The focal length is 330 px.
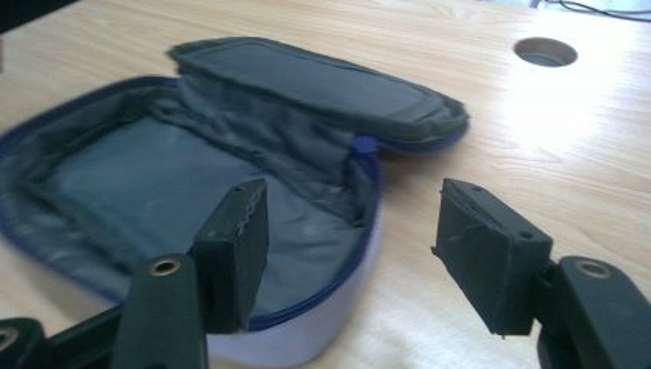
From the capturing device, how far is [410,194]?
20.0 centimetres

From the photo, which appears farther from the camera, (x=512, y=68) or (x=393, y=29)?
(x=393, y=29)

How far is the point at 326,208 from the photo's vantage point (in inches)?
7.44

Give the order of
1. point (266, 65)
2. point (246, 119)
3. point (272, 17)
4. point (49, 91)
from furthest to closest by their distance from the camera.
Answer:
point (272, 17)
point (49, 91)
point (266, 65)
point (246, 119)

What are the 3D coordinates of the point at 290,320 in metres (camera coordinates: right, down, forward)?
(-0.012, 0.048, 0.117)

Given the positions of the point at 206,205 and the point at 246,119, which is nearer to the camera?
the point at 206,205

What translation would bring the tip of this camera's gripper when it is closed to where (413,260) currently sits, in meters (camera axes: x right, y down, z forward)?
(0.037, 0.033, 0.060)

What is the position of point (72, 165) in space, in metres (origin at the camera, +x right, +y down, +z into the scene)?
(-0.167, -0.012, 0.220)

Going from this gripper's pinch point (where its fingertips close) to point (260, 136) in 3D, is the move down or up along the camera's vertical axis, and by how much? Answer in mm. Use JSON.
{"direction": "up", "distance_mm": 38}

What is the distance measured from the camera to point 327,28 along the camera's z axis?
1.123 ft

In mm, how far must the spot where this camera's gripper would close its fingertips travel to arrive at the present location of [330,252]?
63

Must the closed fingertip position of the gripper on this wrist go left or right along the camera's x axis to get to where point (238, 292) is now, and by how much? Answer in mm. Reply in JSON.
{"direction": "left", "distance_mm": 27}

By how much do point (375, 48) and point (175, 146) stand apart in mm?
198

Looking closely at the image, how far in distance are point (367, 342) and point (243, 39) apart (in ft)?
0.885

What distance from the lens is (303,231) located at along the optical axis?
0.180 metres

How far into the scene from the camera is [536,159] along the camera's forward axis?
0.210m

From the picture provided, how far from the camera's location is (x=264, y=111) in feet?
0.700

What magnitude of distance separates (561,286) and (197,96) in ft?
0.792

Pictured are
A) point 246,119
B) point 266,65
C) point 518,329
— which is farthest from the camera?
point 266,65

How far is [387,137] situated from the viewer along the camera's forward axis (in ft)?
0.562

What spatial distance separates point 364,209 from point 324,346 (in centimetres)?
6.9

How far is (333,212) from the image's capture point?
0.612 feet

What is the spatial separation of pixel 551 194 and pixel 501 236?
0.506 feet

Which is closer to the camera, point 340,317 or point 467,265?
point 467,265

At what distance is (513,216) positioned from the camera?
0.076 meters

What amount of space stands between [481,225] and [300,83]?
169 mm

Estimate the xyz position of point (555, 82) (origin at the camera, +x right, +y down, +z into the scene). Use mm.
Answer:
(180, -80, 259)
